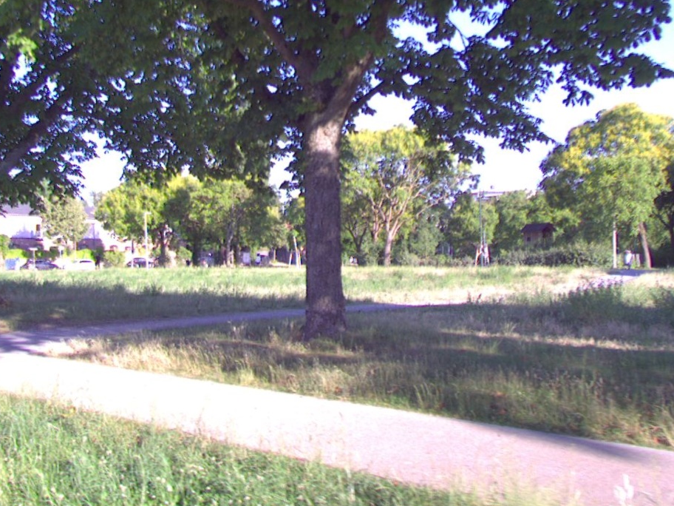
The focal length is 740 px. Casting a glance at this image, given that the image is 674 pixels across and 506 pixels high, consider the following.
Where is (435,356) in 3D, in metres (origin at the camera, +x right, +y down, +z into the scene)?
(1.19, 1.22, 9.18)

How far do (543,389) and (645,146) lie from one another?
1463 inches

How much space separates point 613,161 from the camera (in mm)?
42229

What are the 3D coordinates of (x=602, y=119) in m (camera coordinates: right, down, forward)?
(15.34, -7.56, 44.40)

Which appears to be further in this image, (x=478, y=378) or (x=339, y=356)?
(x=339, y=356)

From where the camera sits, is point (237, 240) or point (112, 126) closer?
point (112, 126)

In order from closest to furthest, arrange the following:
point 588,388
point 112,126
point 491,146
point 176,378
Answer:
point 588,388
point 176,378
point 491,146
point 112,126

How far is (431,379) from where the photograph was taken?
7.90 metres

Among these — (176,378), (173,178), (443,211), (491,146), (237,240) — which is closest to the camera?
(176,378)

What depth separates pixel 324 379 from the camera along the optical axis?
8266 mm

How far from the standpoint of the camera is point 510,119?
1167 cm

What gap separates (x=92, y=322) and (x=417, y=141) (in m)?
8.02

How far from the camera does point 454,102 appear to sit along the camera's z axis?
11091 mm

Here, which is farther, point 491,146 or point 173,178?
point 173,178

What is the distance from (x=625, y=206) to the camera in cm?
3734

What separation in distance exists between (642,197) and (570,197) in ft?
21.7

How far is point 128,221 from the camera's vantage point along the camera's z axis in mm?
57155

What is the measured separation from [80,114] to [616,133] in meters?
32.7

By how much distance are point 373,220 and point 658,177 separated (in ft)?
56.9

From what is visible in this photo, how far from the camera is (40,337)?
1351 centimetres

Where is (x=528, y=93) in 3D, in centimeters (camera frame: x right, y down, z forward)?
(264, -215, 1050)

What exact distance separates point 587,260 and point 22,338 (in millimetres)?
30737

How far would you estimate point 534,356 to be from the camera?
29.6 ft
